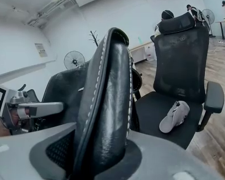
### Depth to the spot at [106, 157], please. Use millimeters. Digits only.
71

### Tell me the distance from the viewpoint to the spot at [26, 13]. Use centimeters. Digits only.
97.9

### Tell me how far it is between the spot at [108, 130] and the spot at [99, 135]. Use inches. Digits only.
0.4

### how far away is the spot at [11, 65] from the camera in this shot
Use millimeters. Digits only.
955

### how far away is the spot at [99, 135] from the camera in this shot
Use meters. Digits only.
0.080

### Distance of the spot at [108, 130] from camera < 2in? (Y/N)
N

